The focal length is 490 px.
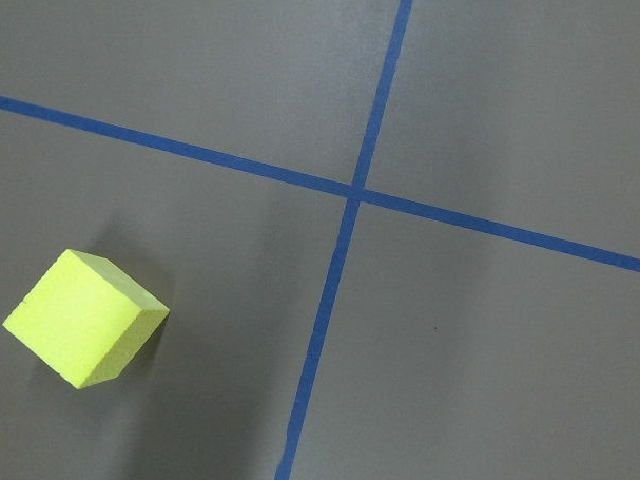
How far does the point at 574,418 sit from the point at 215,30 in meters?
0.401

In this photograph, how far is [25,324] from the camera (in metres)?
0.291

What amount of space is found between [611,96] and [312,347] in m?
0.307

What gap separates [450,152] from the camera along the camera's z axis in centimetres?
37.9

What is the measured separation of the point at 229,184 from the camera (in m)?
0.371

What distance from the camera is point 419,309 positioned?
1.185ft

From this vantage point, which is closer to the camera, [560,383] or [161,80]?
[560,383]

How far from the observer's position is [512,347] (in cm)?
35.9

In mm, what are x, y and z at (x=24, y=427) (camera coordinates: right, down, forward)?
(-210, 133, 342)

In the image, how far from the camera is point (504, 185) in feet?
1.234

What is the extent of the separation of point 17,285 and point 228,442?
0.635 ft

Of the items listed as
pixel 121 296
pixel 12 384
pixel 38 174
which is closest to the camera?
pixel 121 296

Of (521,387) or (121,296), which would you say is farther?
(521,387)

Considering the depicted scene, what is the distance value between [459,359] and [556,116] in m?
0.205

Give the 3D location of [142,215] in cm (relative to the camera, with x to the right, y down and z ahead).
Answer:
(-13.4, -1.8, 36.6)

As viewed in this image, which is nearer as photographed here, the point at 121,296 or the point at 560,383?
the point at 121,296

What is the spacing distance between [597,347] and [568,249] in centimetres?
7.5

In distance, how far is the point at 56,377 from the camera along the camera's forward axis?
13.69 inches

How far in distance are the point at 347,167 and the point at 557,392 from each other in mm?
226

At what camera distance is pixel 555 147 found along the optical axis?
381 mm

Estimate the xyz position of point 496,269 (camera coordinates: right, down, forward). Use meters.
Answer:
(0.132, 0.022, 0.367)

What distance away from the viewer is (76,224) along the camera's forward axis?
1.193 ft

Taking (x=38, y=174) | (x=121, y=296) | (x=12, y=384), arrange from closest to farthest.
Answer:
(x=121, y=296) → (x=12, y=384) → (x=38, y=174)
